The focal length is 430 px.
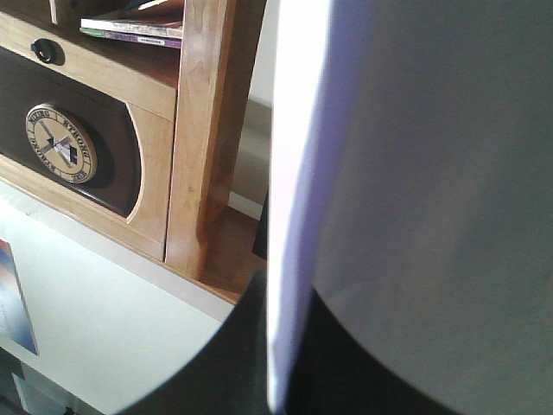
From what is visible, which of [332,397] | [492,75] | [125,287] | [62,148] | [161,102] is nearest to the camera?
[332,397]

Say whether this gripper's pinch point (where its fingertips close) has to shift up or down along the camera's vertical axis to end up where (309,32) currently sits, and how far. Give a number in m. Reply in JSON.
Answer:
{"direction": "up", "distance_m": 0.059}

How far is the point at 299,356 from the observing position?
8.3 centimetres

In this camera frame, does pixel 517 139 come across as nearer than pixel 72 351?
Yes

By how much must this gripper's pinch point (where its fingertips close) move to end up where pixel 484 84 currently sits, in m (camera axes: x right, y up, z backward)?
(0.173, 0.120, -0.236)

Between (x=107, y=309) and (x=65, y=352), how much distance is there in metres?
0.405

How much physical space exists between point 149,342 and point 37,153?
51.9 cm

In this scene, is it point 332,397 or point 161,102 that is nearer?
point 332,397

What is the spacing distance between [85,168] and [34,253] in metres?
0.422

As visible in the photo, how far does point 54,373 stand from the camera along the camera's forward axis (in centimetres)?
144.8

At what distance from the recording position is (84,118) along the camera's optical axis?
0.715 meters

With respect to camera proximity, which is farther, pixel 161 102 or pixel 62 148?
pixel 62 148

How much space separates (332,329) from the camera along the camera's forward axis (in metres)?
0.087

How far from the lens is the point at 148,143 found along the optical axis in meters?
0.691

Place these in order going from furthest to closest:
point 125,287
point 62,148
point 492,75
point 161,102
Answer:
point 125,287 → point 62,148 → point 161,102 → point 492,75

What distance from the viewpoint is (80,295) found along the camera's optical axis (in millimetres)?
1067

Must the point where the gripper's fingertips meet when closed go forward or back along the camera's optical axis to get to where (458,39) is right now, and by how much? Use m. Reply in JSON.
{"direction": "forward", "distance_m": 0.229}

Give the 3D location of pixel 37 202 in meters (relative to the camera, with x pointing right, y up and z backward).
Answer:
(-0.543, -0.022, -0.980)

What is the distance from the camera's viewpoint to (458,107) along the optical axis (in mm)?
375

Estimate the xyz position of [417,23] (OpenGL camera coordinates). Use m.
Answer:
(0.117, 0.140, -0.355)

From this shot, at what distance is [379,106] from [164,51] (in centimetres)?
38.2

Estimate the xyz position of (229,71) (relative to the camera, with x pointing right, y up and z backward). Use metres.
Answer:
(-0.065, 0.170, -0.597)

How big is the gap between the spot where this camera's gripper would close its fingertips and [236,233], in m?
0.823

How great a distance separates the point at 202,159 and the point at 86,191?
0.986 feet

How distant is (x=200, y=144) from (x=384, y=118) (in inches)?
12.74

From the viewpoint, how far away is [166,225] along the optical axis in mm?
782

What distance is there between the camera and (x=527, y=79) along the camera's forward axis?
33.5 centimetres
